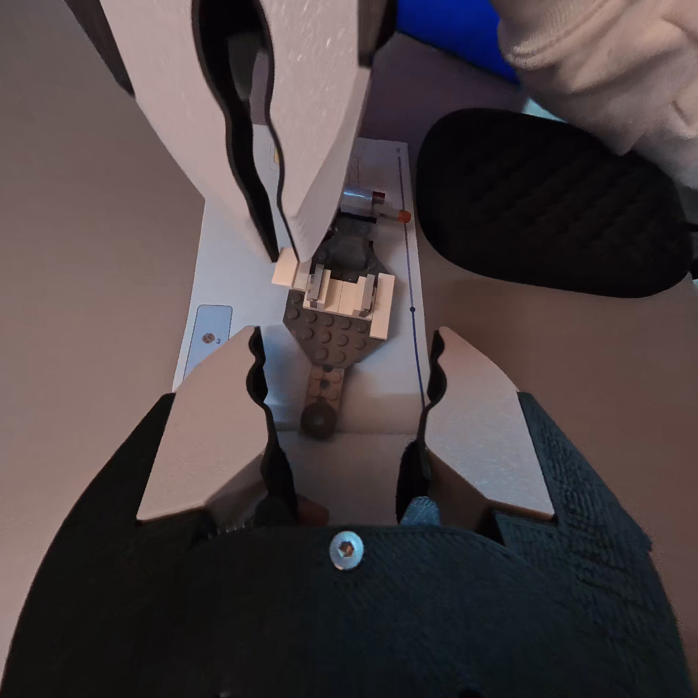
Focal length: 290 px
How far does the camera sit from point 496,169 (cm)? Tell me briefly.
18.3cm or so.
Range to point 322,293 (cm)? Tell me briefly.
Point 322,293 sits about 13.1cm away.
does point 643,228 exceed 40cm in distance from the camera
No
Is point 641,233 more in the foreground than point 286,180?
No
